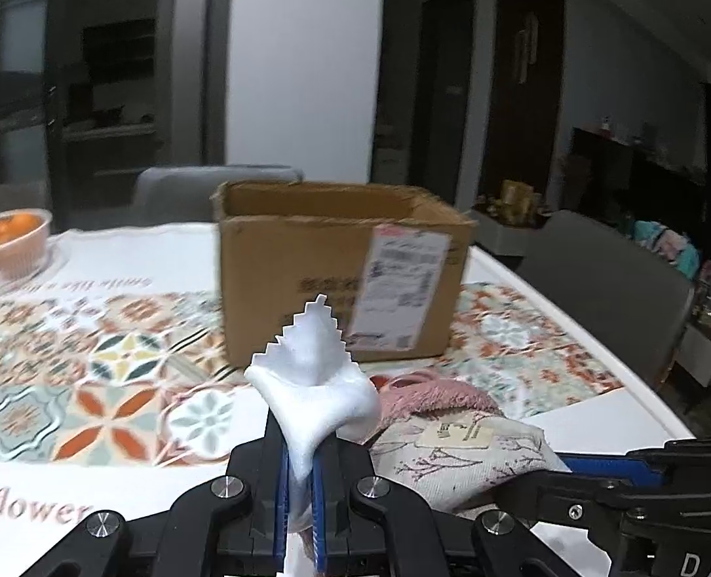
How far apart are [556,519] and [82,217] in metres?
3.57

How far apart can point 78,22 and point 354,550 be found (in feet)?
13.34

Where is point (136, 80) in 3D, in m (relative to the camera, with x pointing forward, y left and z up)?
(2.836, 1.856, 1.892)

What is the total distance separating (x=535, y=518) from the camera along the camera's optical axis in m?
0.12

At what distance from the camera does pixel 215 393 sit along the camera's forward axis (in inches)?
13.12

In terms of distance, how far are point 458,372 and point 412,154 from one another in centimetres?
357.1

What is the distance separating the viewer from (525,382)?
406 mm

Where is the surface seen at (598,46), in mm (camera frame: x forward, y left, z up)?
(2396, -2053, 1949)

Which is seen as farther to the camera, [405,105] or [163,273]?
[405,105]

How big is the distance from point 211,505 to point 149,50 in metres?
3.80

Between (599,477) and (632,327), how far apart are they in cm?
51.9

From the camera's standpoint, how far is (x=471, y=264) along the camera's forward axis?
27.62 inches

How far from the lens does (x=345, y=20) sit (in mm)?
1329

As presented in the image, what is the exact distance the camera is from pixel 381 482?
79mm

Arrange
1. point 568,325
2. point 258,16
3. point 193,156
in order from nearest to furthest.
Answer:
point 568,325, point 258,16, point 193,156

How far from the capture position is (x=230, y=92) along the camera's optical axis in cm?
133.8

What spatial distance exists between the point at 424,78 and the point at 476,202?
1.40 meters

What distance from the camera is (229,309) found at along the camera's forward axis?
0.33 meters

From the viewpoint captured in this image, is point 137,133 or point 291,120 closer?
point 291,120

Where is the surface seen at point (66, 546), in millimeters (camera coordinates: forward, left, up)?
(48, 51, -48)

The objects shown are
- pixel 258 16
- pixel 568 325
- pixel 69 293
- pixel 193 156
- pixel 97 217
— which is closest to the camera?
pixel 69 293

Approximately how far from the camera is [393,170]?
145.98 inches

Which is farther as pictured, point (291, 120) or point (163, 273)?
point (291, 120)
